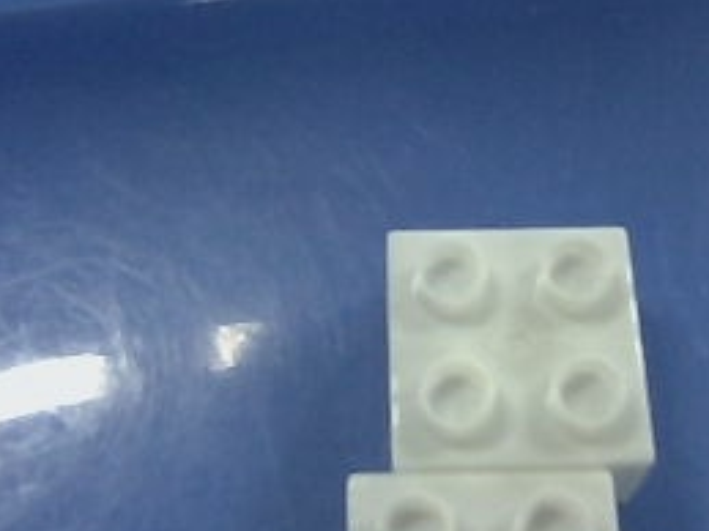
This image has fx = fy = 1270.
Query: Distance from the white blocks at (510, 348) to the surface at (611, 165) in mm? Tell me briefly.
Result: Straight line: 47 millimetres.
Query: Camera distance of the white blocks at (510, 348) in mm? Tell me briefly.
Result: About 160 millimetres from the camera.
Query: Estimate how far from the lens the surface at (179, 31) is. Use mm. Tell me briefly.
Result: Roughly 206 millimetres from the viewpoint.
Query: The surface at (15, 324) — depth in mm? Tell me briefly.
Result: 185 millimetres, roughly.
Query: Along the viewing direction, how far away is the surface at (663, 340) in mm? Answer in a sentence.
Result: It's about 181 millimetres away.
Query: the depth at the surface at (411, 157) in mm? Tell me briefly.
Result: About 195 millimetres.
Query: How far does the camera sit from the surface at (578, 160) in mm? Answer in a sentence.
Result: That's 194 millimetres.
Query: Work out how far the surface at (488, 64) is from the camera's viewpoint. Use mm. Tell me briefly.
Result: Estimated at 202 millimetres.
